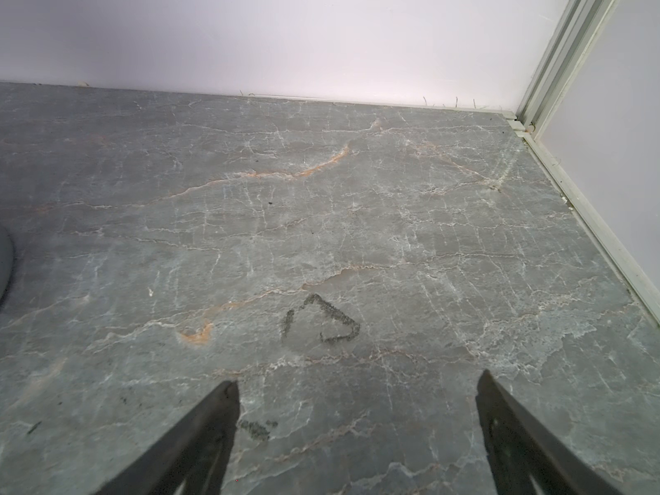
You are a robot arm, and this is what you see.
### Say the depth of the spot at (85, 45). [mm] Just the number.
388

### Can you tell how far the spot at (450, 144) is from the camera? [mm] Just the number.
310

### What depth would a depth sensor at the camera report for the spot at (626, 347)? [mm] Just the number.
166

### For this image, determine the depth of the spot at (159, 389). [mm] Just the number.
164

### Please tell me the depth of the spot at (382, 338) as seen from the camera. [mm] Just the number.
175

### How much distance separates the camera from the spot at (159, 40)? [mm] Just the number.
378

